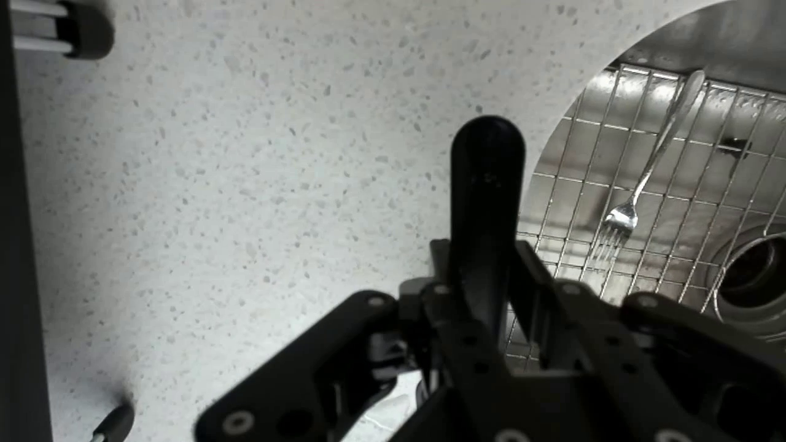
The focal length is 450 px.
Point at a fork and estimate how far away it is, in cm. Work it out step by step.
Location: (618, 224)
Edges: (593, 268), (704, 74)
Apparent size = √((704 - 593)² + (268 - 74)²) = 224 px
Actual size ≈ 19.6 cm
Depth = focal length · actual size / apparent size = 450 · 19.6 / 224 = 39.4 cm
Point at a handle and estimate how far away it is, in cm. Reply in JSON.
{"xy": [689, 94], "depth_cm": 38.5}
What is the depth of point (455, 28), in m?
0.179
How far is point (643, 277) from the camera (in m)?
0.458
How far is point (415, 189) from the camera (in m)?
0.200
